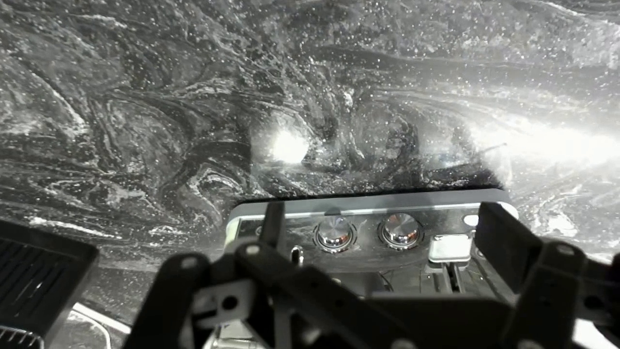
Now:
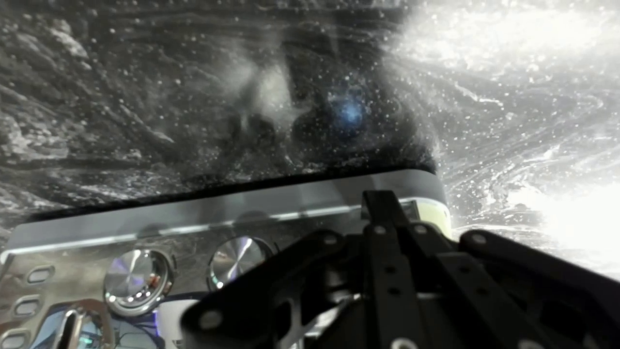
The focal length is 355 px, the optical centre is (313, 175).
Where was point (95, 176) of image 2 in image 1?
[304, 175]
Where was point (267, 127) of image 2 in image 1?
[419, 154]
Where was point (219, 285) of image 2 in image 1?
[391, 237]
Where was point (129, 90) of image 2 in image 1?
[359, 125]
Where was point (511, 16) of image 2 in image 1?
[558, 107]
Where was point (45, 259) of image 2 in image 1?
hidden
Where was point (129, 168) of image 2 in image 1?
[327, 172]
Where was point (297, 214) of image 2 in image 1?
[428, 207]
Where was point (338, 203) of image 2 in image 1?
[453, 203]
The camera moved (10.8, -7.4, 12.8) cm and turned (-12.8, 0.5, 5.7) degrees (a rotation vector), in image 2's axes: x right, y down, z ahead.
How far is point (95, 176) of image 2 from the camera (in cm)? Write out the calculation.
Match in image 1: (304, 175)
Lens distortion: small
Corrected for the turn = (304, 175) rotated by (12.8, -0.5, -5.7) degrees = (297, 96)
Parallax in x = 297 − 95 = 202 px
Pixels from centre = 297 − 313 = -16 px
Depth = (focal length × move right − pixels from centre × move ahead) ÷ parallax = (355 × 10.8 − (-16) × 12.8) ÷ 202 = (3834 − (-204.8)) ÷ 202 = 4038.8 ÷ 202 = 20.0 cm
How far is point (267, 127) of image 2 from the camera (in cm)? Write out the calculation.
Match in image 1: (419, 154)
Lens distortion: small
Corrected for the turn = (419, 154) rotated by (12.8, -0.5, -5.7) degrees = (413, 61)
Parallax in x = 413 − 267 = 146 px
Pixels from centre = 413 − 313 = 100 px
Depth = (focal length × move right − pixels from centre × move ahead) ÷ parallax = (355 × 10.8 − 100 × 12.8) ÷ 146 = (3834 − 1280) ÷ 146 = 2554 ÷ 146 = 17.5 cm
